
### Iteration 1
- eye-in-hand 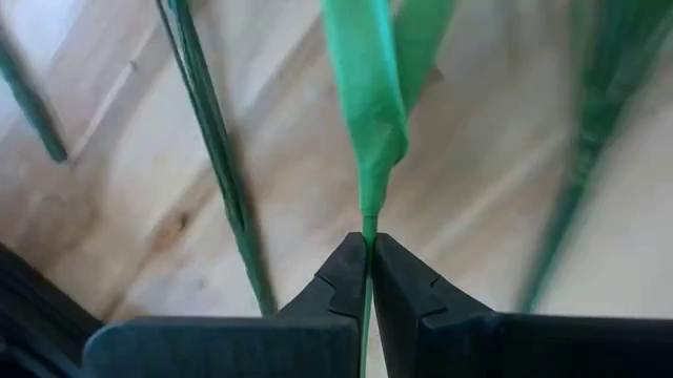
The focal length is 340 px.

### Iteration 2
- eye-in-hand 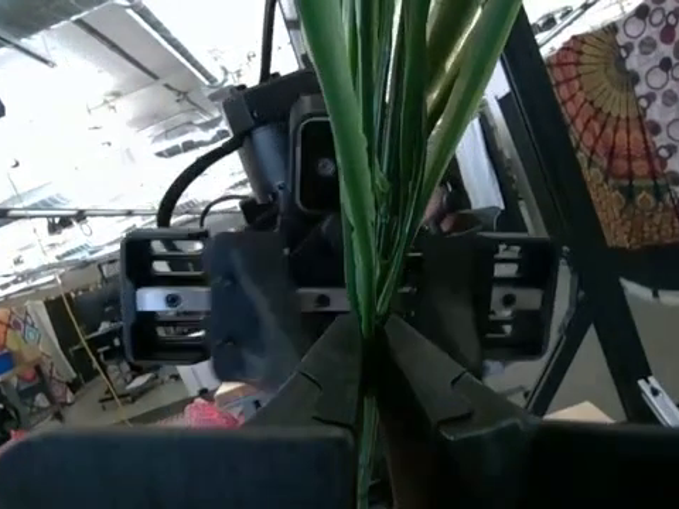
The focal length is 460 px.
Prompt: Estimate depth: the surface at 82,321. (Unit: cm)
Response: Approximately 485.5 cm

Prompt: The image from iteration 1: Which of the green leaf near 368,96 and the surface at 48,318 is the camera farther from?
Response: The surface at 48,318

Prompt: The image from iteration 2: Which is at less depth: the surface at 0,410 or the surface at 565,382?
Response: The surface at 565,382

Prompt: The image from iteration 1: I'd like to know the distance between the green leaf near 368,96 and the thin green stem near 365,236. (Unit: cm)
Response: Approximately 4.2 cm

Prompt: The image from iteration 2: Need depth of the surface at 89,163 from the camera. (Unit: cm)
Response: Approximately 487.1 cm

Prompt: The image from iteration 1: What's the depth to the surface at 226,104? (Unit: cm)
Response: Approximately 12.5 cm

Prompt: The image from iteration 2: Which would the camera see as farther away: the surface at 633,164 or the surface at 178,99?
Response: The surface at 178,99

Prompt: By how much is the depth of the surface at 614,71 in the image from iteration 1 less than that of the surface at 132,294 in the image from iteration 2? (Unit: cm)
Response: 6.7 cm

